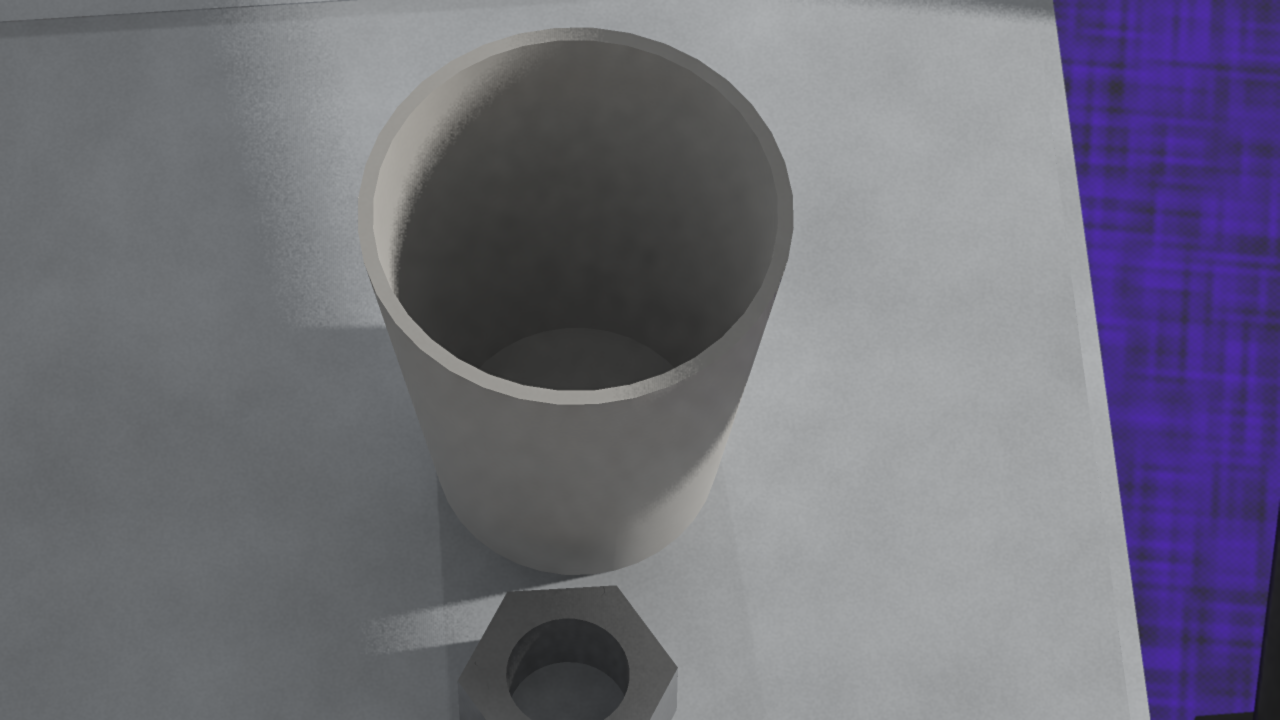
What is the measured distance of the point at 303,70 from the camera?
47.74 inches

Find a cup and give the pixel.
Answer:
[575, 280]

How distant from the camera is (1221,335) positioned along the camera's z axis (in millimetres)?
1763

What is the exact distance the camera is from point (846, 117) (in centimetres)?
120.8

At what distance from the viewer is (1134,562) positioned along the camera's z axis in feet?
5.658

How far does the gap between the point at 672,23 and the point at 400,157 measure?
0.454 ft

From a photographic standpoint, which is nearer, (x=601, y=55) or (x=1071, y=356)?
(x=601, y=55)

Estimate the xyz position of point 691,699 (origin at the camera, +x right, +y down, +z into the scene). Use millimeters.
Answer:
(11, 69, 1141)

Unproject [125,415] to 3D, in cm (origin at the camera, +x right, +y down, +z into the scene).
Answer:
(-10.8, 1.2, 117.1)

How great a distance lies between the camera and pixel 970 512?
116.2cm

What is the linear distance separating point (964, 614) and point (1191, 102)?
26.66 inches

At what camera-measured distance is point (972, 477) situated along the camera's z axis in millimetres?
1166

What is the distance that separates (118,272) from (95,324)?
0.013 m

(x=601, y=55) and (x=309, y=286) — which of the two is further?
(x=309, y=286)

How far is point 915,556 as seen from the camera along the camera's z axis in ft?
3.796

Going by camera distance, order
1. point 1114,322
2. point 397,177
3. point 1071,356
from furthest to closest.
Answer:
point 1114,322 > point 1071,356 > point 397,177

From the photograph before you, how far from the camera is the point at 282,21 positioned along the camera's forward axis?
3.998ft

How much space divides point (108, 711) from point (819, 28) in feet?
0.727
